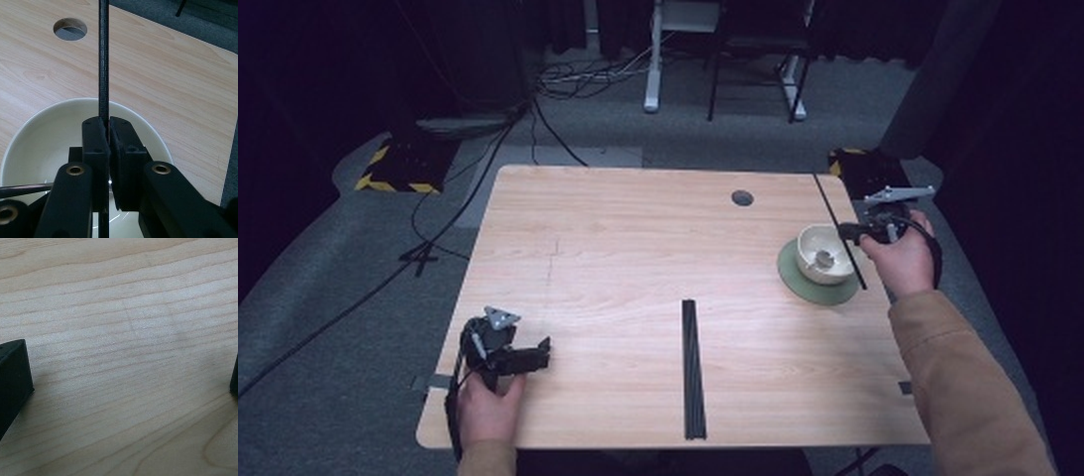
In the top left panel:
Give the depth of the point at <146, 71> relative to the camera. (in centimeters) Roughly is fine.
Approximately 30 centimeters.
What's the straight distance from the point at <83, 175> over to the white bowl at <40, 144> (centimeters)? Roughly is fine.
Around 12 centimeters.
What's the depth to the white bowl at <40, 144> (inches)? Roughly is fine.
Approximately 7 inches.
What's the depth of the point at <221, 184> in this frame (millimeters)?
Roughly 239 millimeters from the viewpoint.
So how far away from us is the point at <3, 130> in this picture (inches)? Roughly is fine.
Roughly 9 inches from the viewpoint.
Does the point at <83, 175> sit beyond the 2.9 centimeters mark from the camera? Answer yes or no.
Yes
